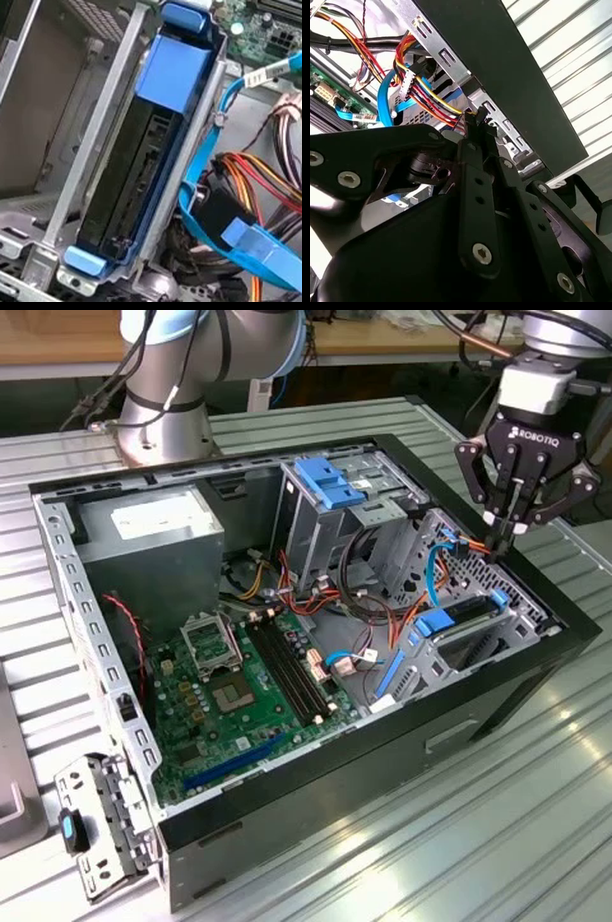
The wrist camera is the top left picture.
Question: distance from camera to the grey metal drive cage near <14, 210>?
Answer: Roughly 24.7 cm from the viewpoint.

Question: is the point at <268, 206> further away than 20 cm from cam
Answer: Yes.

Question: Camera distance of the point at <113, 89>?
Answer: Maybe 20.7 cm.

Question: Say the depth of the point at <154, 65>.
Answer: It's roughly 20.1 cm from the lens.

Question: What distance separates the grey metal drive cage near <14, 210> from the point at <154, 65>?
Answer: About 10.4 cm apart.

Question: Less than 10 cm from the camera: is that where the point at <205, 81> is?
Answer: No.

